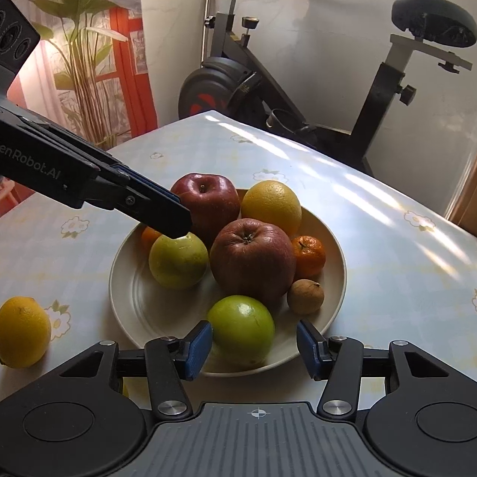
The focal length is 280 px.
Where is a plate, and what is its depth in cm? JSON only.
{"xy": [150, 311], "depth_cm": 21.7}
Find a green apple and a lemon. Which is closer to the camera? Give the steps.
Green apple: pixel (242, 323), depth ≈ 14.3 cm
Lemon: pixel (269, 201), depth ≈ 23.6 cm
Comparison: 14.3 < 23.6
Answer: green apple
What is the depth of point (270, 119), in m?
0.61
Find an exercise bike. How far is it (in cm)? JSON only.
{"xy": [231, 83], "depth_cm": 81.0}
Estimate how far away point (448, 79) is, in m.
0.59
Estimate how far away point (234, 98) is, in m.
0.81
